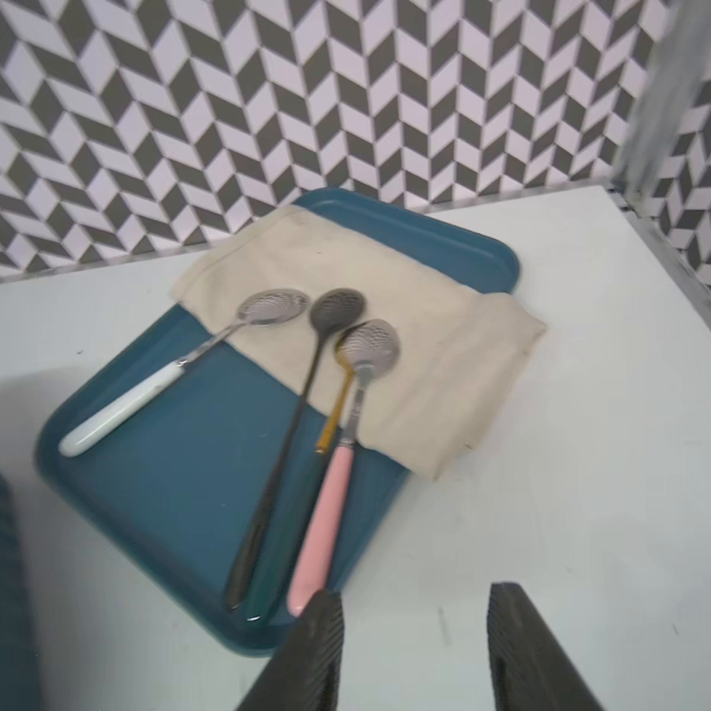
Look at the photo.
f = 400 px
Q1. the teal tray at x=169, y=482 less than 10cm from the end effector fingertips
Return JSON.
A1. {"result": false}

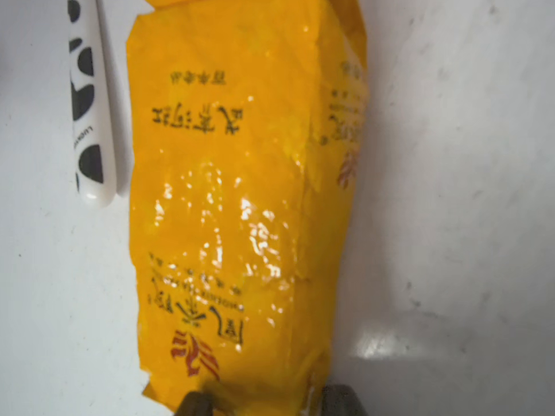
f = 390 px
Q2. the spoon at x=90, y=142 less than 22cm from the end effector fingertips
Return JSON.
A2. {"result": true}

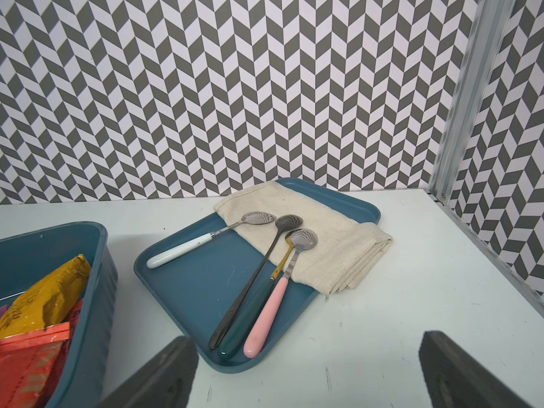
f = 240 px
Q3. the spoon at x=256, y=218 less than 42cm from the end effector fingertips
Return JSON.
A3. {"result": true}

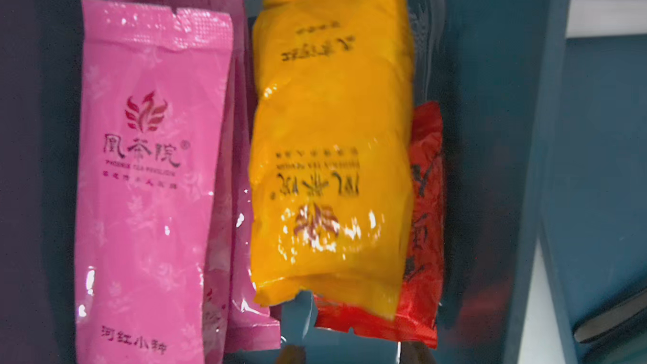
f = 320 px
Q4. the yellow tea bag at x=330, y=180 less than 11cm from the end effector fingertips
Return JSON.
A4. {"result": true}

